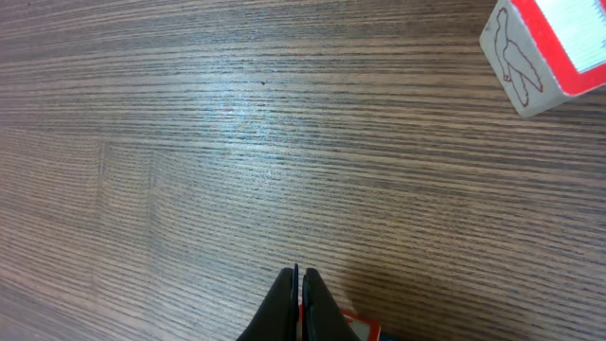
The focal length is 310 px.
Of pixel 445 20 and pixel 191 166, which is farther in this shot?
pixel 191 166

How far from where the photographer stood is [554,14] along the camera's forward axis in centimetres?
6.8

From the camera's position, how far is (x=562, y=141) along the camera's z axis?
3.66 inches

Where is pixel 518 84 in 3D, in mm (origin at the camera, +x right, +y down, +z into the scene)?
(62, -24, 87)

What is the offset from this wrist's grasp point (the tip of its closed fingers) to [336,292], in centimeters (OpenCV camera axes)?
(1.4, 1.2, 2.3)

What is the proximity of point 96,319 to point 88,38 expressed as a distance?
0.502 feet

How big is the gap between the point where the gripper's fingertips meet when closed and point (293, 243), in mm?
30

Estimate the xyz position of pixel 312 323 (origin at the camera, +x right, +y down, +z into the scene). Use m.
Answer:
(0.003, 0.031, 0.062)

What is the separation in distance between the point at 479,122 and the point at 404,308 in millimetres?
69

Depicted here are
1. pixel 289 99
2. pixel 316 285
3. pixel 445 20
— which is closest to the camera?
pixel 316 285

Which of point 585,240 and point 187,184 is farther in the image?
point 187,184

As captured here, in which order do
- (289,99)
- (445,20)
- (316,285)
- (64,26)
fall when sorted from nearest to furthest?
(316,285) < (445,20) < (289,99) < (64,26)

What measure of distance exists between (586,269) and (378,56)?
0.094m

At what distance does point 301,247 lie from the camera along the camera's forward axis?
0.403 feet

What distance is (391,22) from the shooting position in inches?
4.35

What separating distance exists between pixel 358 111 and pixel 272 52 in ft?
0.146

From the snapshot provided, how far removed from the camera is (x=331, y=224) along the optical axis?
0.389 feet

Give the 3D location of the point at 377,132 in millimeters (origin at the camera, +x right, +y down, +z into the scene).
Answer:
(28, -14, 112)

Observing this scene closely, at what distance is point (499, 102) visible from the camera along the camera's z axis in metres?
0.099

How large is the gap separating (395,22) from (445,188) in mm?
62

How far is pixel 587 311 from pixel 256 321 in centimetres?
10.0

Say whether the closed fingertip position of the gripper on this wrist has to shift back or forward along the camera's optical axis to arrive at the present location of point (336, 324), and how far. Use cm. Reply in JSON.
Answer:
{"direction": "back", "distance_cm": 3.4}

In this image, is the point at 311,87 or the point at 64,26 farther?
the point at 64,26

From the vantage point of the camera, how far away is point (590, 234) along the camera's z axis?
0.091m

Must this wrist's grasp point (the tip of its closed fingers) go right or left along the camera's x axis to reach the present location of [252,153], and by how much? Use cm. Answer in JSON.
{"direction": "left", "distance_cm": 2.0}

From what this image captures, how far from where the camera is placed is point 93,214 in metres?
0.165

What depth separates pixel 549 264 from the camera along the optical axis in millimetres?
94
